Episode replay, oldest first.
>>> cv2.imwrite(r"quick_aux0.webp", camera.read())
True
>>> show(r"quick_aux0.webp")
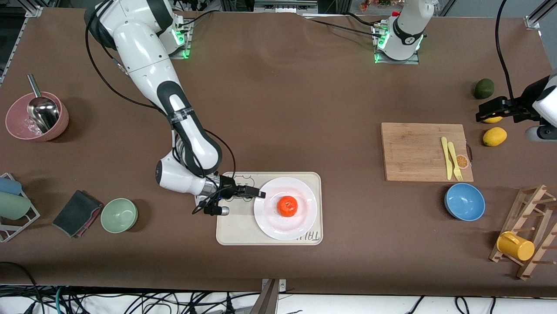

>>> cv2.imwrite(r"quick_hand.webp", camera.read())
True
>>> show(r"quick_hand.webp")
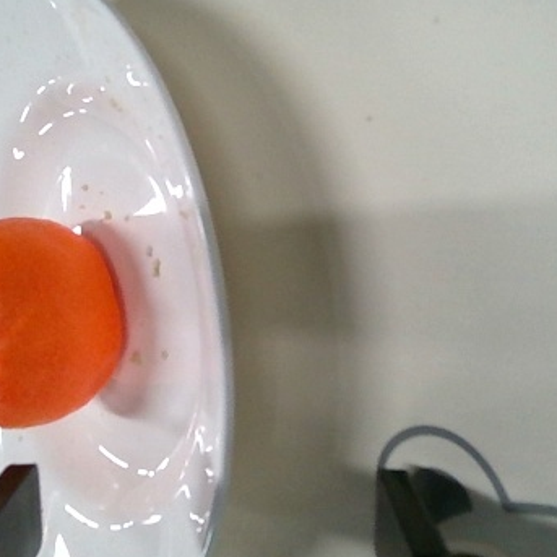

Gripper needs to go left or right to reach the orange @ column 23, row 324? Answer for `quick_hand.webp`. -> left
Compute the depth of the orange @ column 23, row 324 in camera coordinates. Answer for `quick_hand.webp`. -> 19.3cm
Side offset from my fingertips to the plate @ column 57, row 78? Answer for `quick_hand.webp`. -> left 5.7cm
